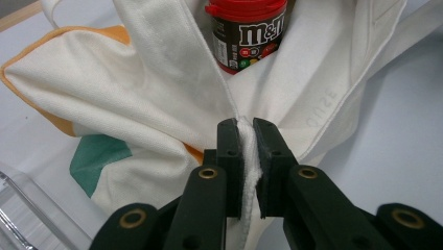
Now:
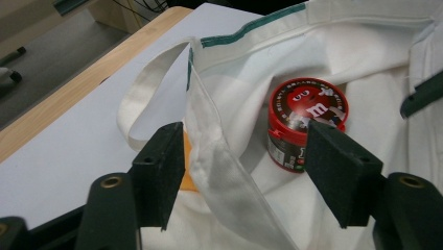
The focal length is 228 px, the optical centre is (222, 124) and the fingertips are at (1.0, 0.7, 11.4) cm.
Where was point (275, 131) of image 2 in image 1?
[211, 8]
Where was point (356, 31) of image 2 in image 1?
out of view
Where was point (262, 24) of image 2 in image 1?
out of view
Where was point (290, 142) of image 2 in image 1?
[227, 18]
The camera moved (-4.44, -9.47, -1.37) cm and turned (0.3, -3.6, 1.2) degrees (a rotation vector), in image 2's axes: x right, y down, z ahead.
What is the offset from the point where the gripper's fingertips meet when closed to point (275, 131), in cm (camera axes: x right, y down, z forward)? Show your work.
Same point in image 1: (211, 8)
Lens distortion: small
With the camera's turn undone = (211, 8) rotated by (-0.3, 3.6, -1.2) degrees = (223, 10)
Parallax in y = 10 - 131 = -121 px
Pixels from centre = 10 - 124 = -114 px
Depth = (focal length * move down - pixels from centre * move ahead) / parallax = (228 * (-9.47) - (-114) * (-1.37)) / (-121) = (-2159.16 - 156.18) / (-121) = -2315.34 / (-121) = 19.1 cm
Right of the camera = (x - centre x) * depth / focal length = (275 - 222) * 19.1 / 228 = 4.4 cm
Down from the camera = (y - centre y) * depth / focal length = (131 - 124) * 19.1 / 228 = 0.6 cm
From the fingertips = (right, down, depth) - fingertips = (4.4, 0.6, 19.1) - (1.0, 0.7, 11.4) = (3.4, -0.1, 7.7) cm
Between the fingers? no
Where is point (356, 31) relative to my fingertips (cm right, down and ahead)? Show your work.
Same point in image 1: out of view, so can't triangulate
Depth by eye: about 25.9 cm
Right of the camera: about 15.5 cm
Down from the camera: about -10.7 cm
From the fingertips = (right, down, depth) - fingertips = (15.5, -10.7, 25.9) - (1.0, 0.7, 11.4) = (14.5, -11.4, 14.5) cm
Between the fingers? no
